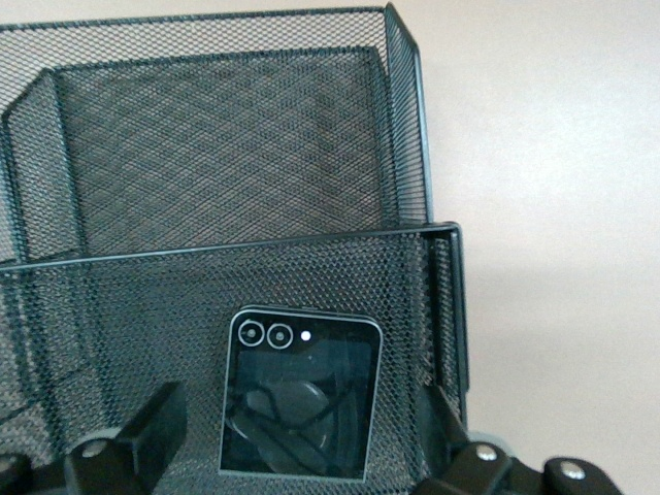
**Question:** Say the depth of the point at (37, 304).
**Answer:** roughly 24.9 centimetres

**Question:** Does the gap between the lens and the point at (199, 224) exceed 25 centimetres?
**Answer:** yes

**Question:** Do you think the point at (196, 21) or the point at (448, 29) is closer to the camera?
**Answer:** the point at (196, 21)

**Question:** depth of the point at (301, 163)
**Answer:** roughly 31.2 centimetres

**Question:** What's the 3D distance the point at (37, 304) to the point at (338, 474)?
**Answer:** roughly 21.1 centimetres

